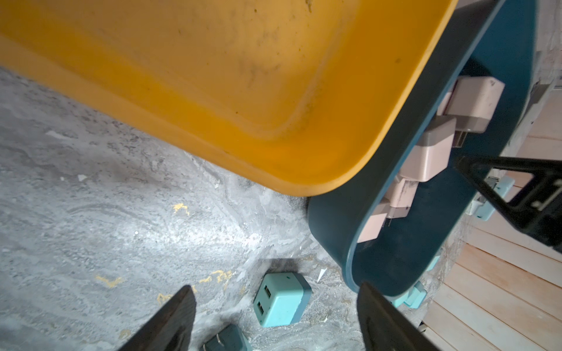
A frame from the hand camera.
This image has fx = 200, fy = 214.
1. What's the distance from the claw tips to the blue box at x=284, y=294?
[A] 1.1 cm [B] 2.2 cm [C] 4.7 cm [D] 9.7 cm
D
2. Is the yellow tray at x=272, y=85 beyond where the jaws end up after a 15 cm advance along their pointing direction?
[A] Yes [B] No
B
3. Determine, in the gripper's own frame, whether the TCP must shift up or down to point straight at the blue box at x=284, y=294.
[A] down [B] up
A
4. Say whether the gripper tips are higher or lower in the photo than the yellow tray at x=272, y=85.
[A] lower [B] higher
A
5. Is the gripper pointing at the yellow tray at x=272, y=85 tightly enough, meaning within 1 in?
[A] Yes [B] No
B
